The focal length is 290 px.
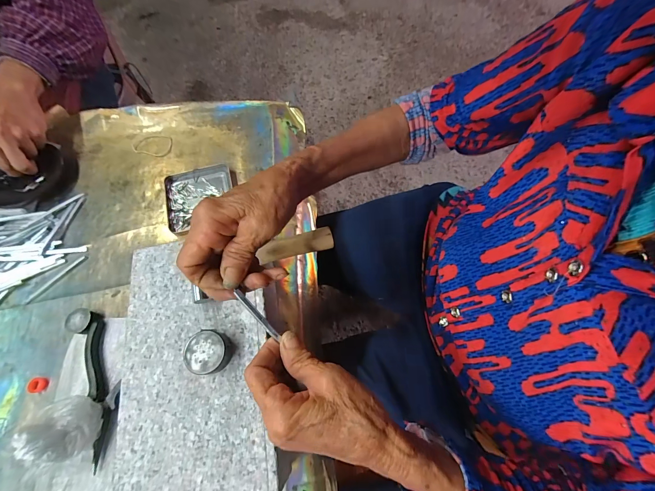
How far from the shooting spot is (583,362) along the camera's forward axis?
205 mm

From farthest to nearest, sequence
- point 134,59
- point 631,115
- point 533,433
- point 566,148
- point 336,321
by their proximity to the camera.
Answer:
1. point 134,59
2. point 336,321
3. point 533,433
4. point 566,148
5. point 631,115

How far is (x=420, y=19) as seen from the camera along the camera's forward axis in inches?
52.54

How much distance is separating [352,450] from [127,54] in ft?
6.254

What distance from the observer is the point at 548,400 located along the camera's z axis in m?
0.234

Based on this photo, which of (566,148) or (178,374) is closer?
(566,148)

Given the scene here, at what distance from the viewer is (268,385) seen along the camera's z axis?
195 millimetres

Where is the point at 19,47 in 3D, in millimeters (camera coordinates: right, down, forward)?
(-457, -293, 436)

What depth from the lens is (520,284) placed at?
0.814 ft

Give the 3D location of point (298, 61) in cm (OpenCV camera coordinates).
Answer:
(-13.3, -83.2, 132.9)

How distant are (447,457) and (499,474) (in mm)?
51

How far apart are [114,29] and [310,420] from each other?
2.089 m

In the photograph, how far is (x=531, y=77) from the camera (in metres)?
0.223

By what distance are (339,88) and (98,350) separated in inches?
48.20

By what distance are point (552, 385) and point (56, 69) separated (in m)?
0.765

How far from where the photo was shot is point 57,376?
1.181ft

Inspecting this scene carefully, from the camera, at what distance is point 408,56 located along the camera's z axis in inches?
49.79

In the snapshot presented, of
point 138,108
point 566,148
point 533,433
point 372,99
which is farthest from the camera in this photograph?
point 372,99

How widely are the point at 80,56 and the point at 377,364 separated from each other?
26.62 inches

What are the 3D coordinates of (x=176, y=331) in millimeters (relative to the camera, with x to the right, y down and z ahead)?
(-151, 85, 293)

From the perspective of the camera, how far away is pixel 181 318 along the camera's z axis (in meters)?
0.298

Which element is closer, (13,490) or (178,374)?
(178,374)

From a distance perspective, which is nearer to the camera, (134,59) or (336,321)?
(336,321)
